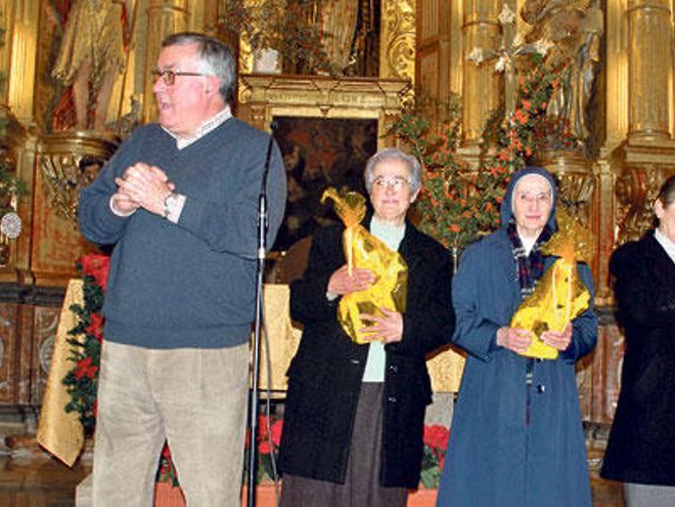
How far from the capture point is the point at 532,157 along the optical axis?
816 centimetres

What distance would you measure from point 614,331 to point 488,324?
4.59 m

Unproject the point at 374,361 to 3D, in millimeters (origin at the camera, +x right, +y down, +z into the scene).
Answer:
(126, 363, 3483)

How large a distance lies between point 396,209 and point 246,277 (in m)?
0.80

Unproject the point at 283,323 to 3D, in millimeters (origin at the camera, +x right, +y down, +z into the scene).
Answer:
(-274, 356, 5271)

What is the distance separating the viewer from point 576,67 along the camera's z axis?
332 inches

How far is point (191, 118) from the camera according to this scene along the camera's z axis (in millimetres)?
2941

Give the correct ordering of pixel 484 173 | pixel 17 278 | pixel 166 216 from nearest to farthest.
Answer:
1. pixel 166 216
2. pixel 484 173
3. pixel 17 278

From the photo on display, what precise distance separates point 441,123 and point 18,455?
14.3ft

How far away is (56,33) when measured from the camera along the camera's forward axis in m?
8.58

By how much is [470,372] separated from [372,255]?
56 centimetres

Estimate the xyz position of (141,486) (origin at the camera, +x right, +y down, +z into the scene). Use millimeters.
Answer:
(-545, 647, 2879)

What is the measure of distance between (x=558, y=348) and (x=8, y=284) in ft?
17.9

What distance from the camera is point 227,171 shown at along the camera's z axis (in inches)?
115

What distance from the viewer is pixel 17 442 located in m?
7.21

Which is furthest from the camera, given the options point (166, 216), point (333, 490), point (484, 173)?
point (484, 173)

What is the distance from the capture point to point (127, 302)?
2860 mm

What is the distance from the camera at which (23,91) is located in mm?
8179

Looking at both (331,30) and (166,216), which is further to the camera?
(331,30)

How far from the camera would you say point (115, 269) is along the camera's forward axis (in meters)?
2.96

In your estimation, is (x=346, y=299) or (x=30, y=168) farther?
(x=30, y=168)

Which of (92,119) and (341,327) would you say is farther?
(92,119)

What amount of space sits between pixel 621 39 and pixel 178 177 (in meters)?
6.25
